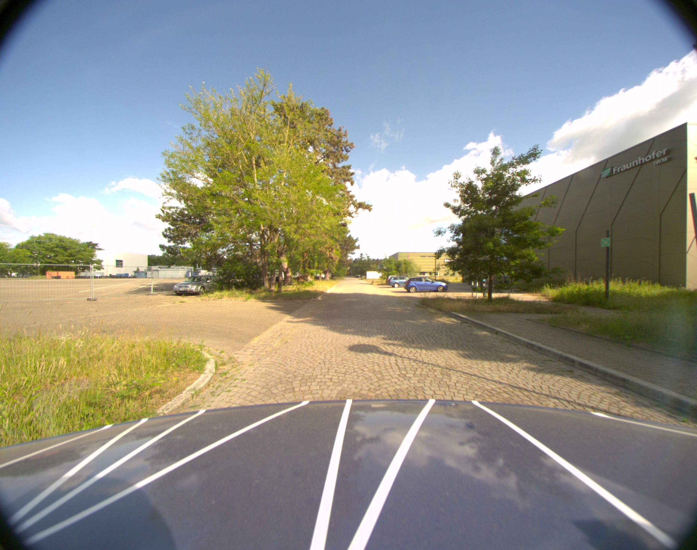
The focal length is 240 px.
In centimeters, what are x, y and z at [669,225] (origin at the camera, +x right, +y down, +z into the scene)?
(1897, -311, 1454)

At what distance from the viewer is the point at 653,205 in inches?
608

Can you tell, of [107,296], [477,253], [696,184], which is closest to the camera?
[477,253]

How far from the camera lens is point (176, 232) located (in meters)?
20.3

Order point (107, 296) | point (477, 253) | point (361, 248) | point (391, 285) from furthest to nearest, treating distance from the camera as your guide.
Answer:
point (361, 248) > point (391, 285) > point (107, 296) > point (477, 253)

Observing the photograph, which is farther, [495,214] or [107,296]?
[107,296]

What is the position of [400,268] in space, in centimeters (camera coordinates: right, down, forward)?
(1644, -298, 7900)

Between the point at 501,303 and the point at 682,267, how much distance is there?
1089 cm

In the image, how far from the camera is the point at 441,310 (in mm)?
11105

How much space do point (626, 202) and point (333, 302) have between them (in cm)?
2128

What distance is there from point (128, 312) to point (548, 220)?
1272 inches

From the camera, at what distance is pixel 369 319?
29.9 ft

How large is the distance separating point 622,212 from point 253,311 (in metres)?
25.0

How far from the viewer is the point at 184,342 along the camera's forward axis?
616 centimetres

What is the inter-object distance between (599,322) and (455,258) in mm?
6763

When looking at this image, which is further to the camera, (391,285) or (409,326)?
(391,285)

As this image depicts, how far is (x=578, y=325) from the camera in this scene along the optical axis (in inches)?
267

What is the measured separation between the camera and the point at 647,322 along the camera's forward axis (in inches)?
239

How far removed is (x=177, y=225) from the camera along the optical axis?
64.3 ft

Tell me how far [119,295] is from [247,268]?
9725 mm

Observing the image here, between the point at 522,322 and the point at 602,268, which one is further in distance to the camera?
the point at 602,268

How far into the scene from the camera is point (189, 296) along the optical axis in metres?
17.5

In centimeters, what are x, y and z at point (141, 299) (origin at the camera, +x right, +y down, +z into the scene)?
(-1317, 136, 1546)
